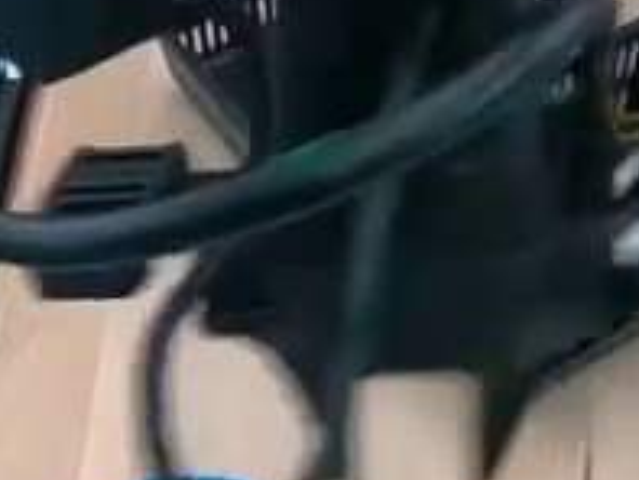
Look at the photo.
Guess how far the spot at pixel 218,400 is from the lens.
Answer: I'd estimate 397 millimetres.
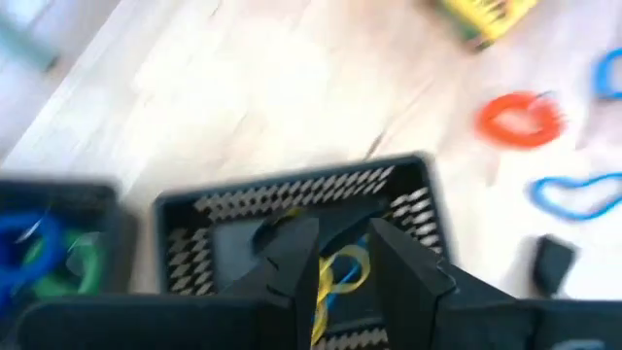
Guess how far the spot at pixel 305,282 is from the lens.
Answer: I'd estimate 66 millimetres.
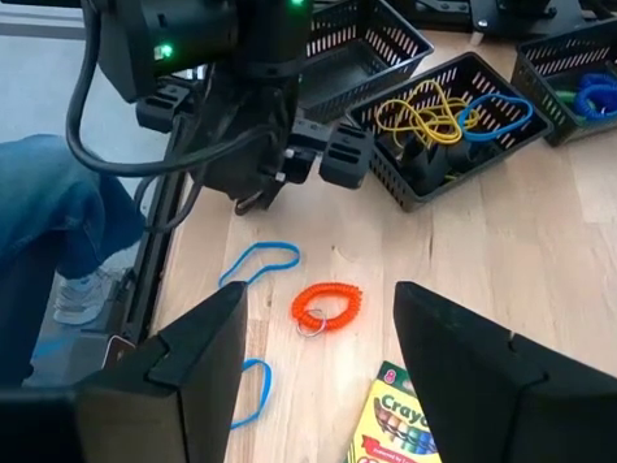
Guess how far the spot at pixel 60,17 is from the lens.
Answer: I'd estimate 1691 millimetres.
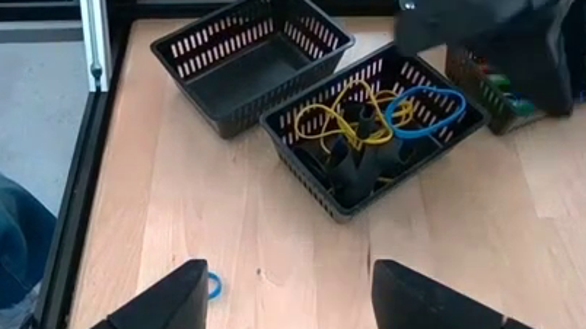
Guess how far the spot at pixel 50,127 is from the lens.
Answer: I'd estimate 1451 millimetres.
